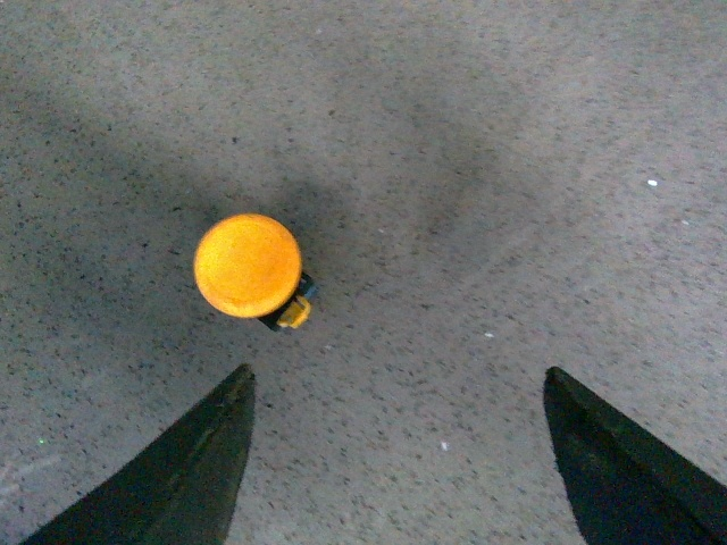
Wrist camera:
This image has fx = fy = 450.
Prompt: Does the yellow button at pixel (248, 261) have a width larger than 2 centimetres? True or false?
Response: True

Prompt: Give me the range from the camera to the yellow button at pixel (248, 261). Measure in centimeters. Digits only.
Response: 16.1

